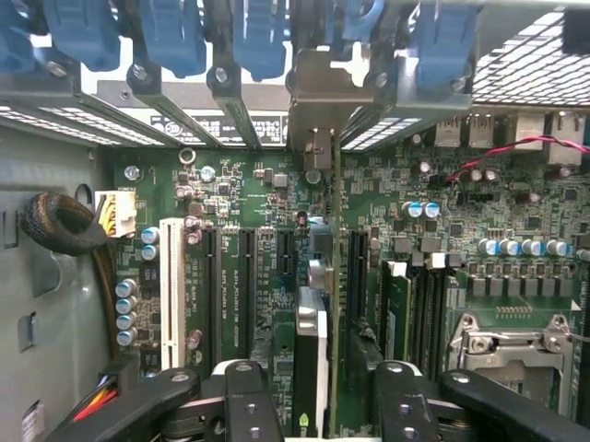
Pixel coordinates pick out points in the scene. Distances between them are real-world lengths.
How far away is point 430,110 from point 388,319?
0.439ft

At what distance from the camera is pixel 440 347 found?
21.0 centimetres

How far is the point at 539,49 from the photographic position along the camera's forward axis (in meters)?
0.104

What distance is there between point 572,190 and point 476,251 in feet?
0.217

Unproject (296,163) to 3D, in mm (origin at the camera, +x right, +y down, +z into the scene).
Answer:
(1, -34, 202)

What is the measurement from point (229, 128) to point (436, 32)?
0.450 feet

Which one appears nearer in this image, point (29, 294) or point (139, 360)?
point (29, 294)

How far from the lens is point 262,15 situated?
7.8 cm

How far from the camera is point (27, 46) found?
0.085m

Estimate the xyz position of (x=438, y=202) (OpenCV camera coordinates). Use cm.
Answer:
(8.2, -1.3, 20.6)

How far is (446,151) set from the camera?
0.200 meters

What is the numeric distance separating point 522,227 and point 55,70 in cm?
23.0

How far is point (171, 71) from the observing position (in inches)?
3.34

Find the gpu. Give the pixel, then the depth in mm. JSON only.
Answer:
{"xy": [312, 355], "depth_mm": 138}

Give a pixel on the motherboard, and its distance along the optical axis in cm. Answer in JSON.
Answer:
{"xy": [442, 275], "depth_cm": 20.2}

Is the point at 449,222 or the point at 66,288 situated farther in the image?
the point at 449,222

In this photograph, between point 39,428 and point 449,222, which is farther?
point 449,222

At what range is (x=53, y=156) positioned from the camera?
0.158 metres

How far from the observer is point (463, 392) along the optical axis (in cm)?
9.3
